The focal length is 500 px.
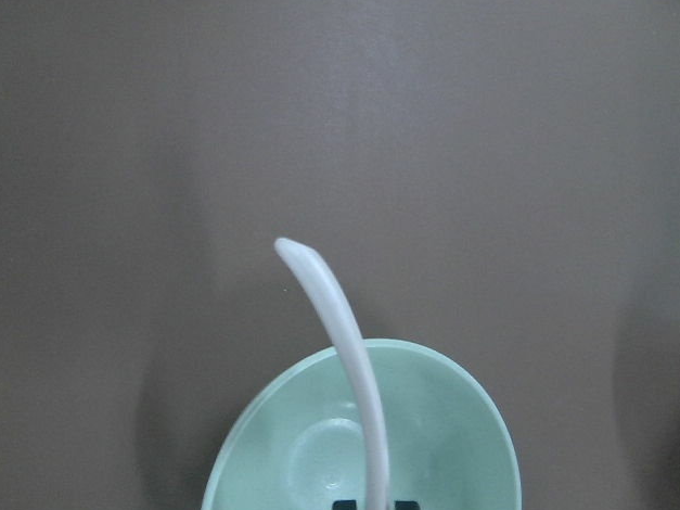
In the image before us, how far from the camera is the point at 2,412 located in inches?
8.11

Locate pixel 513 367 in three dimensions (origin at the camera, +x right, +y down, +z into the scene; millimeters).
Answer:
(100, 65, 290)

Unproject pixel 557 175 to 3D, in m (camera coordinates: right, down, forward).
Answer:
(0.138, -0.050, 0.319)

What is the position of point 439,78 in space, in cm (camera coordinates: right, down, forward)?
(5.9, -10.4, 29.8)

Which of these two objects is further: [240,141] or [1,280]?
[240,141]

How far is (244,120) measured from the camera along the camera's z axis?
0.838 feet

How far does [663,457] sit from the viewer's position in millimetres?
319

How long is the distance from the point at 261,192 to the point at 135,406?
11.5cm

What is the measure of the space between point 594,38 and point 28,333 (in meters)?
0.380

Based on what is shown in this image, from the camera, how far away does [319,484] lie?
0.769 ft

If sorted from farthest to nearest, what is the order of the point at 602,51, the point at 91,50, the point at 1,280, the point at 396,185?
the point at 602,51 > the point at 396,185 > the point at 91,50 > the point at 1,280

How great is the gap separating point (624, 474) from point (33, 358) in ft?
1.086

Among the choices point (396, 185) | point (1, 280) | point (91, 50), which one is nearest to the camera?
point (1, 280)

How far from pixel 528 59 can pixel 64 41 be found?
0.868 feet

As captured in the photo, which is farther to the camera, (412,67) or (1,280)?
(412,67)

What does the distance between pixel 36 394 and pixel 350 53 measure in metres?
0.227

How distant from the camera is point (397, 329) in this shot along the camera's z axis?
269 millimetres

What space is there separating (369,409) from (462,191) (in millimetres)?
136

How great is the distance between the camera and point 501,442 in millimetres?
227

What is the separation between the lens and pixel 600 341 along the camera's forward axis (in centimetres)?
31.4

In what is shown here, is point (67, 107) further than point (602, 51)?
No

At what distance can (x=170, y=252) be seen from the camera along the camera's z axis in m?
0.236

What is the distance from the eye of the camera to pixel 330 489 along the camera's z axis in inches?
9.29
